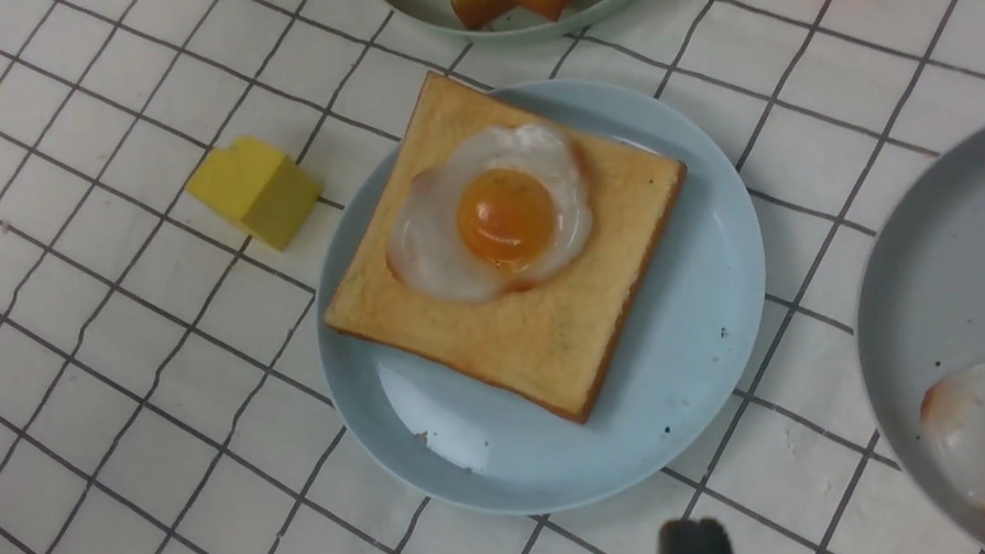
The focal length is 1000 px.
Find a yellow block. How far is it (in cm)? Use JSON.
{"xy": [254, 192], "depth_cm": 44.2}
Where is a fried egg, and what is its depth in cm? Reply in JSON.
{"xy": [491, 216], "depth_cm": 40.4}
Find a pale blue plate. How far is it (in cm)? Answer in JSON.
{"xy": [700, 303], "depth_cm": 40.6}
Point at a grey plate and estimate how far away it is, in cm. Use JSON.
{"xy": [975, 216], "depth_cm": 38.6}
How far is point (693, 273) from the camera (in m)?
0.411
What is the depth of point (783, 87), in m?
0.430
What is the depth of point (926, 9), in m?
0.425
